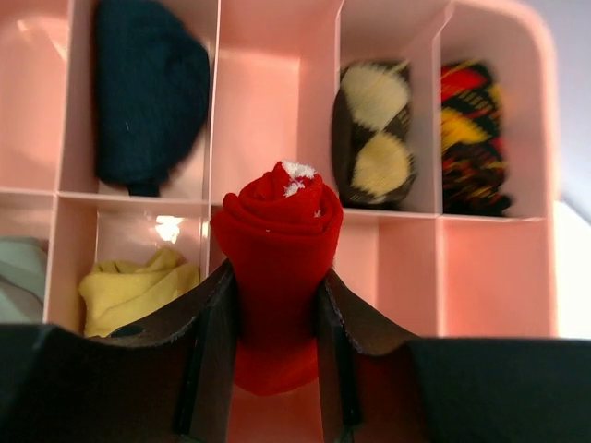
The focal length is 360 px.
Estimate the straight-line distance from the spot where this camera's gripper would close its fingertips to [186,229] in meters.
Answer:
0.09

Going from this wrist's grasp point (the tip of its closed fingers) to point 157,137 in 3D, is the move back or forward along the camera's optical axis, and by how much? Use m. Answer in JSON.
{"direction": "forward", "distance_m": 0.032}

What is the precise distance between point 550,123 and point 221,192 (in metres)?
0.19

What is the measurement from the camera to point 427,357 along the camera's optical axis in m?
0.04

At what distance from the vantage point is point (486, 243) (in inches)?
8.89

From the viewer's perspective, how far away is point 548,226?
0.20 meters

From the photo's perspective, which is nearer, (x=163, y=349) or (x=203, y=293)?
(x=163, y=349)

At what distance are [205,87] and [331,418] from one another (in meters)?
0.17

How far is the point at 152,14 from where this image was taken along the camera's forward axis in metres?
0.18

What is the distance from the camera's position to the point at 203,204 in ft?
0.52

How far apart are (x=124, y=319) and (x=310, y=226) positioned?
10.2 cm

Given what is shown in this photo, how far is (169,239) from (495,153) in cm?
19.0

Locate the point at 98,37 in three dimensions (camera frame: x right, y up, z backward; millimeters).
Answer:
(-94, 90, -172)

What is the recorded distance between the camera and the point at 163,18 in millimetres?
180

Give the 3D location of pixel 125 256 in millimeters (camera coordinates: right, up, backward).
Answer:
(-96, -18, -205)

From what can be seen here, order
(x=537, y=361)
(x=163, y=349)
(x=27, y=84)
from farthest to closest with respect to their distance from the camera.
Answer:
(x=27, y=84), (x=163, y=349), (x=537, y=361)

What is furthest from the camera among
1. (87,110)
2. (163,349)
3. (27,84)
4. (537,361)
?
(27,84)

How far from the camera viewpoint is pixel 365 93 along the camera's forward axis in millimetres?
189

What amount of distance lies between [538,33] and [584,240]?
205mm

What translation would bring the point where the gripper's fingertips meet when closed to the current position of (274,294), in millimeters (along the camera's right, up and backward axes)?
(-1, -7, 26)

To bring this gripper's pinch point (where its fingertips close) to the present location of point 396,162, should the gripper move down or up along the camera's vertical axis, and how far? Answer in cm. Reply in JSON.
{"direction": "up", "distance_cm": 4.9}

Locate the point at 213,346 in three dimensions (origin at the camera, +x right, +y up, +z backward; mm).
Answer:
(-20, -31, -90)

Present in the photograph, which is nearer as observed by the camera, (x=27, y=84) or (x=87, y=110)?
(x=87, y=110)

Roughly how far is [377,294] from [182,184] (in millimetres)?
146

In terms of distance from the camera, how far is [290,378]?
0.15 metres

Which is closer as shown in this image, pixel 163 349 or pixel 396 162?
pixel 163 349

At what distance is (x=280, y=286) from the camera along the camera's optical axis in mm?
121
